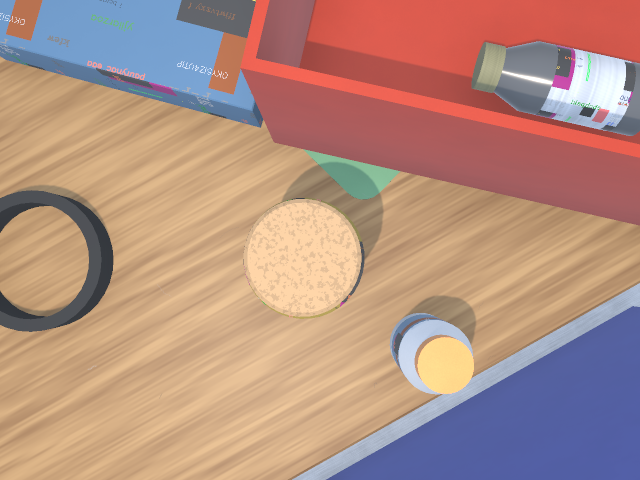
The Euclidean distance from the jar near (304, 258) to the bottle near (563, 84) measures 0.210 m.
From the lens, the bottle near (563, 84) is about 0.401 m away.
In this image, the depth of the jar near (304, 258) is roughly 0.310 m.
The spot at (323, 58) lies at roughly 0.448 m from the camera.
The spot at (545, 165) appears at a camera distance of 0.330 m.
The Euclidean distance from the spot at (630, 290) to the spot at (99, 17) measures 1.054 m.
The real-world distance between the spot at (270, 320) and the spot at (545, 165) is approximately 0.209 m.
